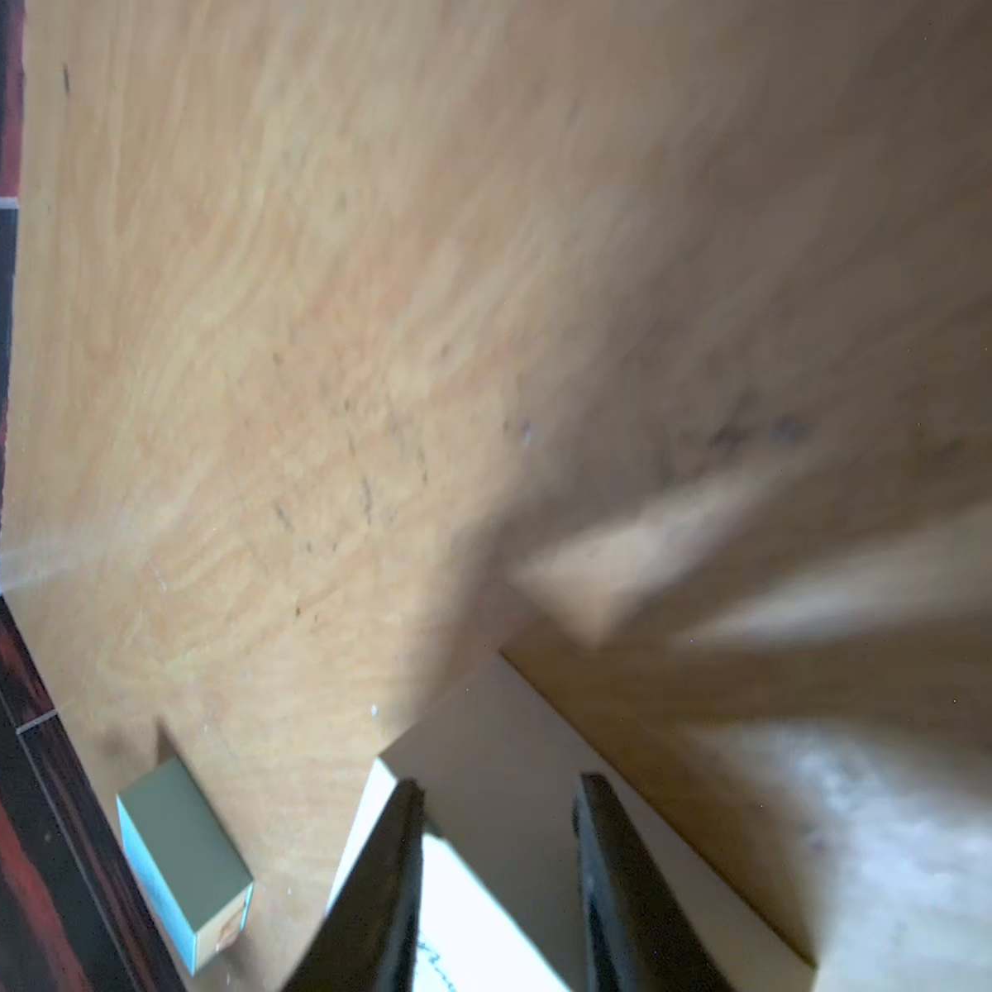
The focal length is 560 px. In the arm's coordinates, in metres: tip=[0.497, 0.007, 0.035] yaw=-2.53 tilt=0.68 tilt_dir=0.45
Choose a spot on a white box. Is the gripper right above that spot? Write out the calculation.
White box: at (497, 759)
Where the gripper would land: (510, 815)
Error right in the picture ≈ -0.009 m
Error up in the picture ≈ 0.000 m
Picture right, in the arm's axes = (cos(yaw), sin(yaw)) = (cos(-2.53), sin(-2.53)) = (-0.819, -0.574)
Picture up, in the arm's axes = (-sin(yaw), cos(yaw)) = (0.574, -0.819)
Move = error right × picture right + error up × picture up = -0.009 × (-0.819, -0.574) + 0.000 × (0.574, -0.819) = (0.007, 0.005) m
Target = tip + move = (0.497, 0.007) + (0.007, 0.005) = (0.504, 0.012) m
Length of the move = √(0.007² + 0.005²) = 0.009 m
Lined up (within 0.02 m)? 0.009 < 0.02, so yes
